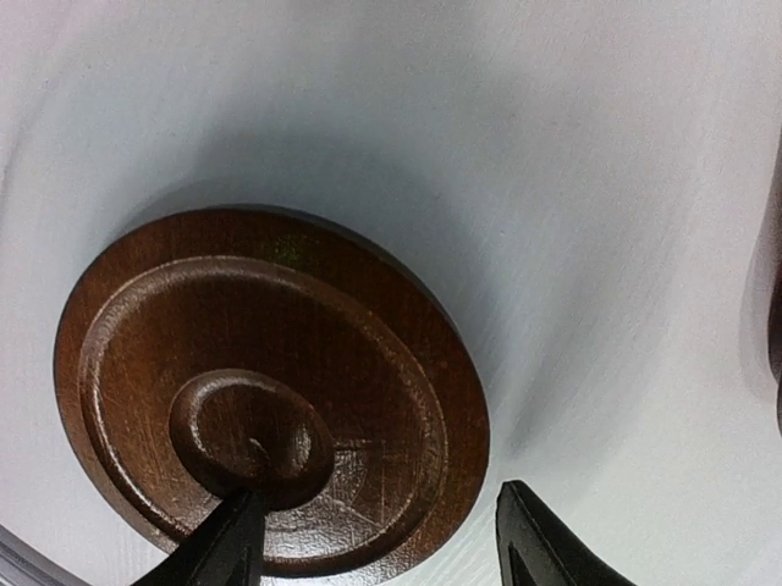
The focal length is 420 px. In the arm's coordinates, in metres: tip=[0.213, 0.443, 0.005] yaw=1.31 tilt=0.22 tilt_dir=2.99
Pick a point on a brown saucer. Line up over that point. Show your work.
Brown saucer: pixel (269, 391)
Going straight down, the gripper lands at: (379, 507)
Offset right in the image ~ -0.022 m
Offset up in the image ~ 0.033 m
Image right, in the arm's axes = (cos(yaw), sin(yaw)) = (cos(1.31), sin(1.31)) = (0.258, 0.966)
Image up, in the arm's axes = (-sin(yaw), cos(yaw)) = (-0.966, 0.258)
Move = offset right * image right + offset up * image up = -0.022 * (0.258, 0.966) + 0.033 * (-0.966, 0.258) = (-0.038, -0.013) m
Target = tip + move = (0.213, 0.443) + (-0.038, -0.013) = (0.175, 0.430) m
Distance to move = sqrt((-0.038)**2 + (-0.013)**2) = 0.040 m
Lined up before the move (within 0.02 m)? 0.040 >= 0.02, so no
